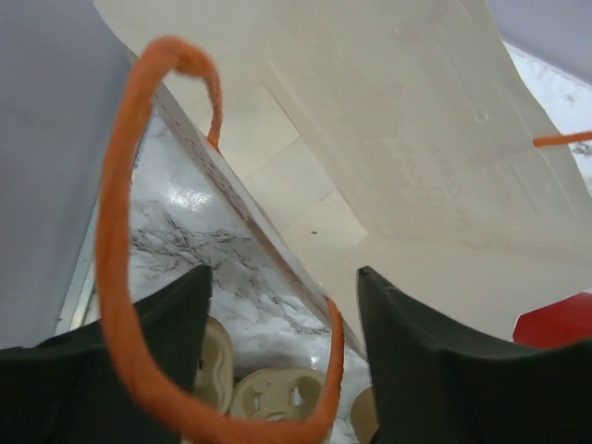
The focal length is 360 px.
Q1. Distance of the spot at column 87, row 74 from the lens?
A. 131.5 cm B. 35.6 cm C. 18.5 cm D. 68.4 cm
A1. B

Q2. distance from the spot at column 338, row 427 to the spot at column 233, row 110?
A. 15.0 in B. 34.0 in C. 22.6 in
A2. A

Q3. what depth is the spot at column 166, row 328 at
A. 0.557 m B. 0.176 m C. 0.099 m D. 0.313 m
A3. C

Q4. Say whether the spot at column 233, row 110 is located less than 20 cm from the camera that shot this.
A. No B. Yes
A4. A

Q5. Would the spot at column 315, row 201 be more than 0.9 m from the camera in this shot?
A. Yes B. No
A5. B

